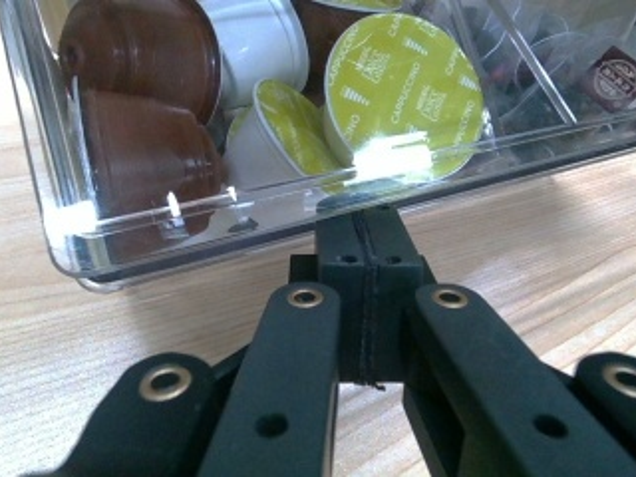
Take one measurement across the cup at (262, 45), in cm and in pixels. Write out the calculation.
Actual span: about 2.9 cm
Edge pixels: (221, 54), (303, 37)
Span in pixels = sqrt((303 - 221)^2 + (54 - 37)^2) = 84 px
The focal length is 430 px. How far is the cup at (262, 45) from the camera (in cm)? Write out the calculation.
Distance from the camera = focal length * actual span / span in pixels = 430 * 2.9 / 84 = 14.8 cm
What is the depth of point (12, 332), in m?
0.16
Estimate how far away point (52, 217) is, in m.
0.09
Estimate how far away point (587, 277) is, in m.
0.22
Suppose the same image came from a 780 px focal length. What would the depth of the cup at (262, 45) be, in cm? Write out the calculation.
Distance from the camera = focal length * actual span / span in pixels = 780 * 2.9 / 84 = 26.9 cm
